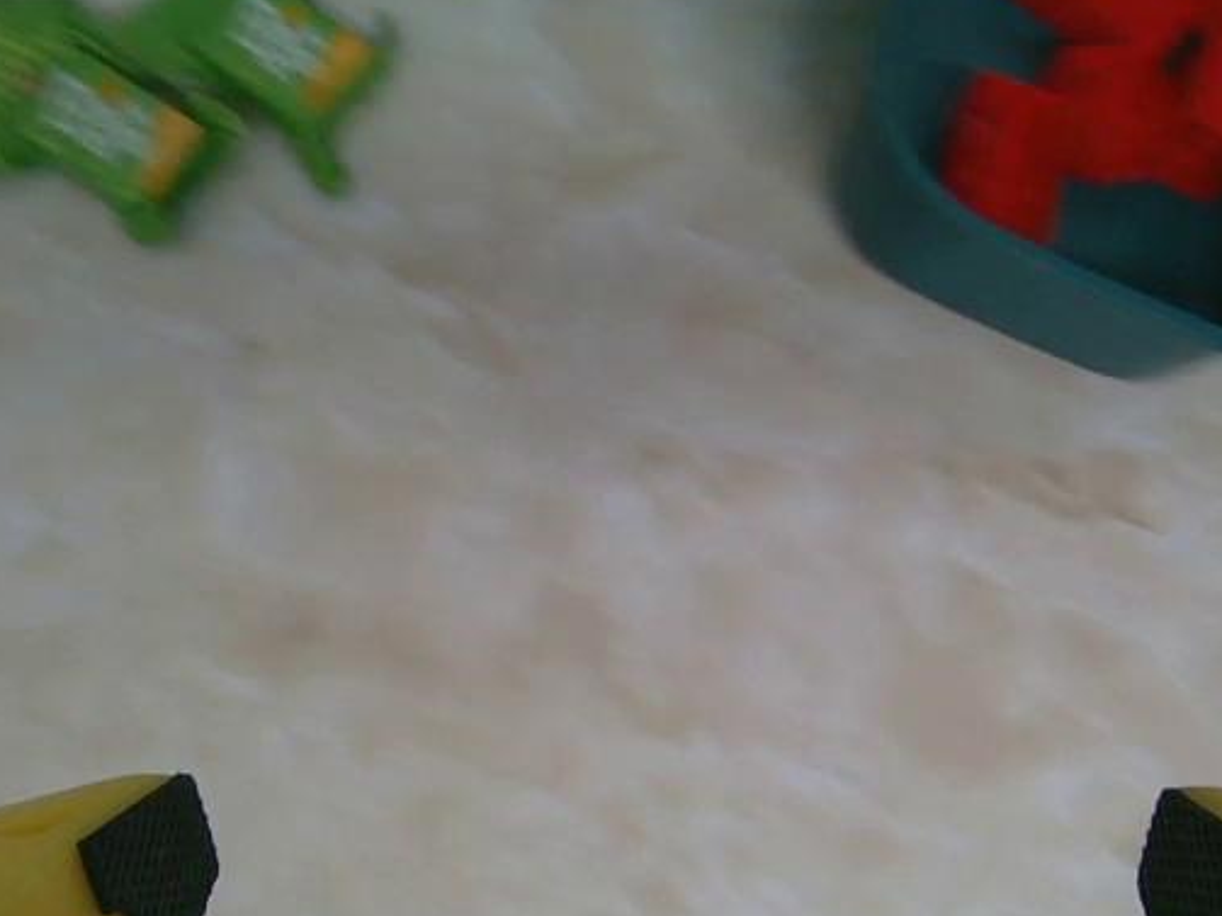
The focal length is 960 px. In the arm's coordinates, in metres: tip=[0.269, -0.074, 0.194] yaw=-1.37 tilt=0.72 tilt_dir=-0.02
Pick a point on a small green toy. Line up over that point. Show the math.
Small green toy: pixel (139, 74)
Spot straight below the gripper: (552, 760)
Offset right in the picture ≈ -0.129 m
Offset up in the picture ≈ 0.196 m
Picture right, in the arm's axes = (cos(yaw), sin(yaw)) = (cos(-1.37), sin(-1.37)) = (0.199, -0.980)
Picture up, in the arm's axes = (-sin(yaw), cos(yaw)) = (0.980, 0.199)
Move = offset right × picture right + offset up × picture up = -0.129 × (0.199, -0.980) + 0.196 × (0.980, 0.199) = (0.166, 0.165) m
Target = tip + move = (0.269, -0.074) + (0.166, 0.165) = (0.435, 0.091) m
Length of the move = √(0.166² + 0.165²) = 0.234 m
Already lined up (within 0.02 m)? 0.234 ≥ 0.02, so no
